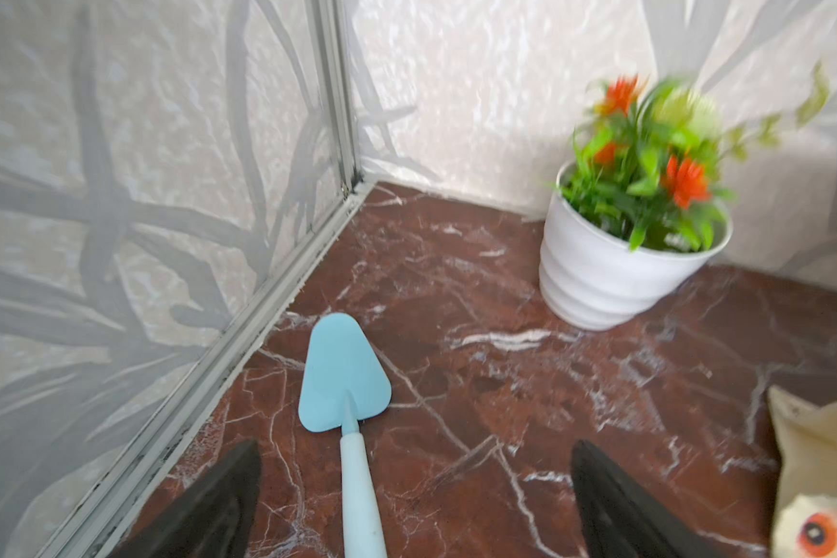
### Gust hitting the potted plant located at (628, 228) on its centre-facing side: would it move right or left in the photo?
Right

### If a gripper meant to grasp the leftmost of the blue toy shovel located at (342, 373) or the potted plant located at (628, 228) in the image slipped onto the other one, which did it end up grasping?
The potted plant

